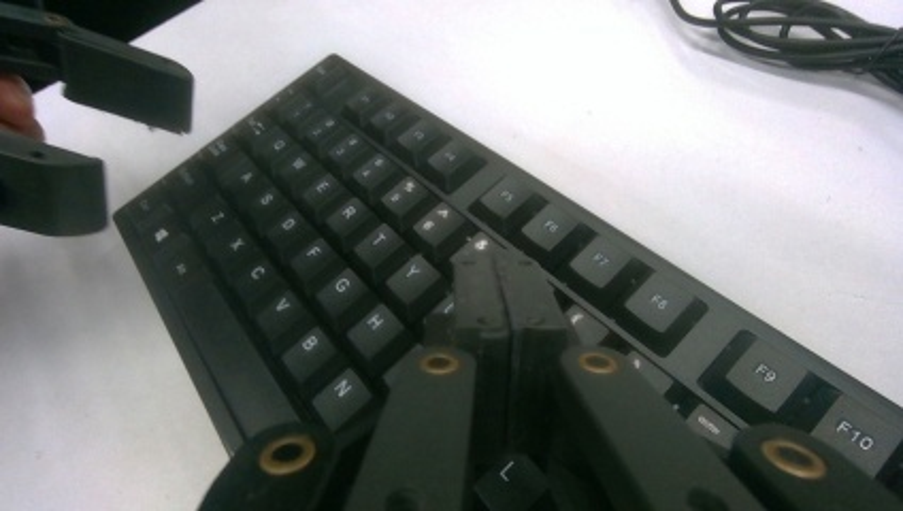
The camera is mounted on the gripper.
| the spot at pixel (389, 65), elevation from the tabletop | 0 millimeters |
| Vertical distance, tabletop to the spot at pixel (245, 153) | 17 millimeters |
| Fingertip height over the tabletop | 44 millimeters |
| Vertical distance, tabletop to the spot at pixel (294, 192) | 20 millimeters |
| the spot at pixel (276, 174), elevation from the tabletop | 19 millimeters |
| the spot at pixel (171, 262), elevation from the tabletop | 18 millimeters |
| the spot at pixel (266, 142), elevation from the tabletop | 20 millimeters |
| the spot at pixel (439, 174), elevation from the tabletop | 22 millimeters |
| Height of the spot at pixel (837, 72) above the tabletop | 0 millimeters |
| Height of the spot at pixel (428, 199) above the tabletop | 21 millimeters |
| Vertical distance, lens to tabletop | 141 millimeters |
